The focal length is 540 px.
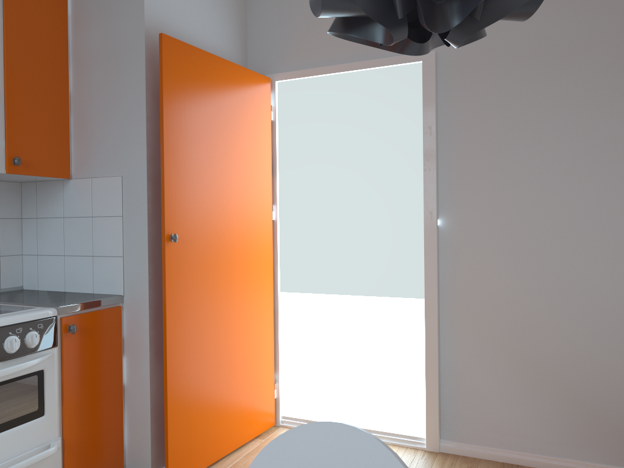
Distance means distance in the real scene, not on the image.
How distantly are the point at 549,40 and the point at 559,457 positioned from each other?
1.98 meters

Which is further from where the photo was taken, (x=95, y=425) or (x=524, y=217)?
(x=524, y=217)

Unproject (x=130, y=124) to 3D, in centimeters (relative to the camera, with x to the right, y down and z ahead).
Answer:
(-76, -47, 246)

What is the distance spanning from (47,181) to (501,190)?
2246mm

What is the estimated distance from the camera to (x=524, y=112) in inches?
103

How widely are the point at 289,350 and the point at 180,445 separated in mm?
7364

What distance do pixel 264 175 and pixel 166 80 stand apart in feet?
2.81

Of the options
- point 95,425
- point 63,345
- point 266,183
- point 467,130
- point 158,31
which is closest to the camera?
point 63,345

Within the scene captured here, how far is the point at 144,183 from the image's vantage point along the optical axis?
95.9 inches

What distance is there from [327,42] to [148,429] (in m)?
2.21

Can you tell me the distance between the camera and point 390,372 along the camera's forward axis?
8.16 m

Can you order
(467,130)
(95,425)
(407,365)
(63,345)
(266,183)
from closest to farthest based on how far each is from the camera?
(63,345)
(95,425)
(467,130)
(266,183)
(407,365)

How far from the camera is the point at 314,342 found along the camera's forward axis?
10.3 m

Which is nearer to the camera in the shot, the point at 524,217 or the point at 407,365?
the point at 524,217

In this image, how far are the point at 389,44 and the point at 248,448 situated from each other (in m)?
2.83

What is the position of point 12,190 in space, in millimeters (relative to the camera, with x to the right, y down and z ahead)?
(-1430, -190, 2726)

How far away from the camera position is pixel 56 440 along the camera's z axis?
2146 mm

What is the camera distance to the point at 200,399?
257 cm

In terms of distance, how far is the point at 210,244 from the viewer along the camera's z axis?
264 centimetres

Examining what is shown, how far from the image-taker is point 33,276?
2736 mm

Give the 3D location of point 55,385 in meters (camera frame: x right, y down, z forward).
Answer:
(-0.95, 0.62, 2.14)

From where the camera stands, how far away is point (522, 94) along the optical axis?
261 centimetres

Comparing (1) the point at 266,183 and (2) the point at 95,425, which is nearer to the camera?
(2) the point at 95,425
